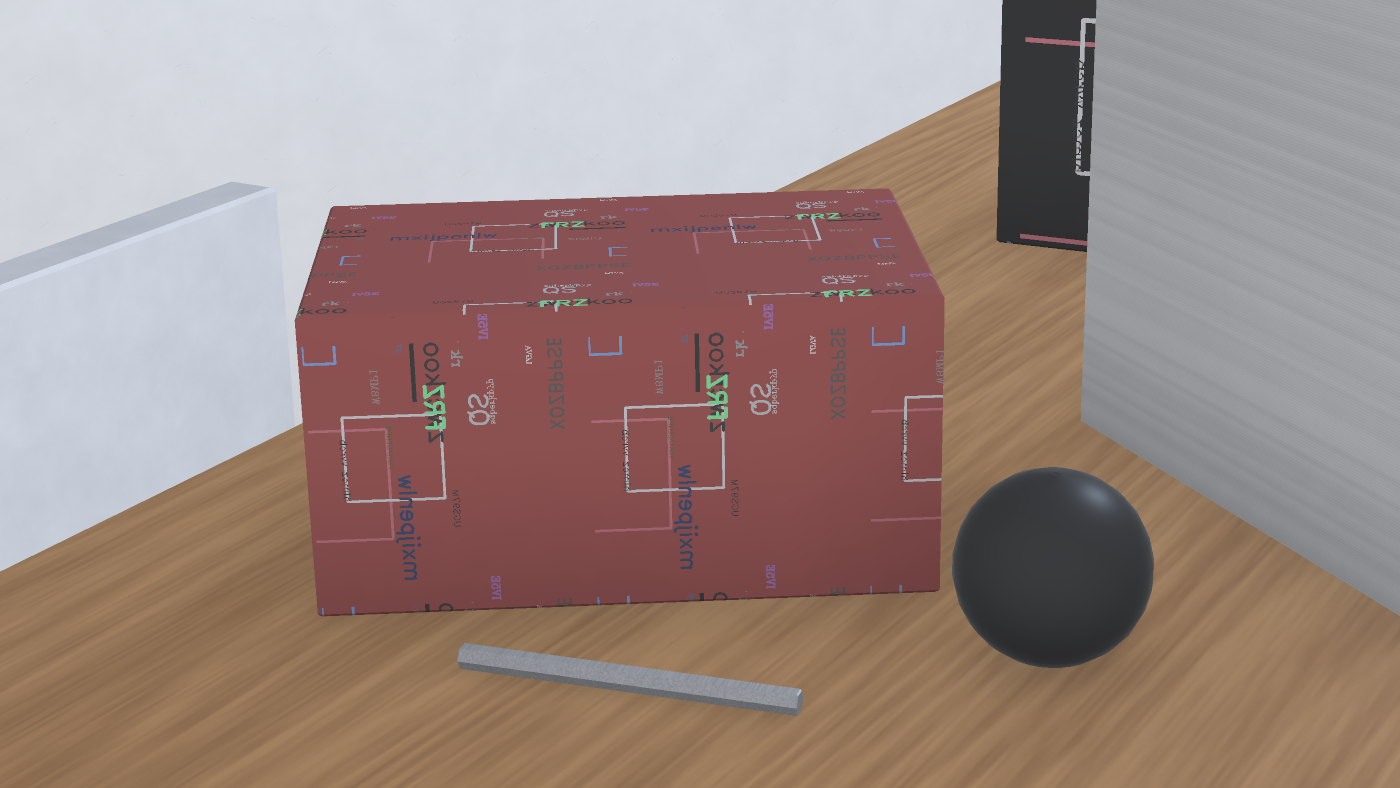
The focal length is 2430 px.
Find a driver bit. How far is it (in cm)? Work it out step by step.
Position in the image: (631, 679)
Edge pixels: (458, 655), (802, 702)
Span in the image = √((802 − 458)² + (702 − 655)²) = 347 px
True span ≈ 7.2 cm
Depth = focal length × true span ÷ span in the image = 2430 × 7.2 ÷ 347 = 50.4 cm
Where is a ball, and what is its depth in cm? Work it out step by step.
Position in the image: (1053, 567)
Edge pixels: (952, 567), (1153, 567)
Span in the image = 1153 − 952 = 201 px
True span ≈ 3.9 cm
Depth = focal length × true span ÷ span in the image = 2430 × 3.9 ÷ 201 = 47.1 cm
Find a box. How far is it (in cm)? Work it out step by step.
Position in the image: (621, 402)
Edge pixels: (302, 412), (942, 386)
Span in the image = √((942 − 302)² + (412 − 386)²) = 641 px
True span ≈ 13.2 cm
Depth = focal length × true span ÷ span in the image = 2430 × 13.2 ÷ 641 = 50.0 cm
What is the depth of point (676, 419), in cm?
50.4
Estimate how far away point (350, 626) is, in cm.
51.1
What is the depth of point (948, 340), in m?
0.68
